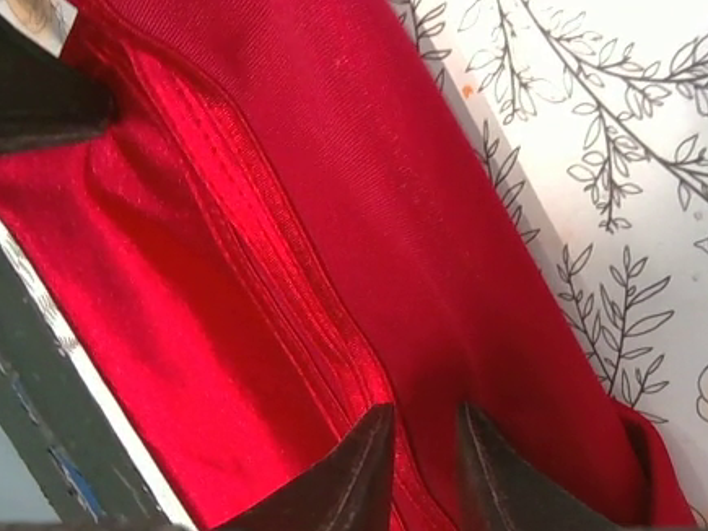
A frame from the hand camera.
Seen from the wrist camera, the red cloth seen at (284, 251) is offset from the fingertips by 0.04 m left.
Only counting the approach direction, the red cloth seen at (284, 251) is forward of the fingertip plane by 0.04 m.
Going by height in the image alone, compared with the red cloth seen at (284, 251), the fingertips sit lower.
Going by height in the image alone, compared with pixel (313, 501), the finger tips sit higher.
